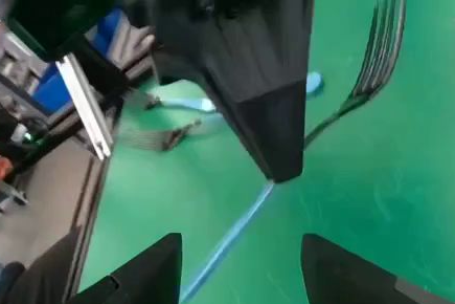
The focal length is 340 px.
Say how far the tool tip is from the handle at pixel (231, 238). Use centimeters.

11.5 centimeters

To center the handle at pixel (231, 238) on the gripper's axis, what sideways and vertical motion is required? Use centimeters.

right by 0.1 centimeters, down by 5.2 centimeters

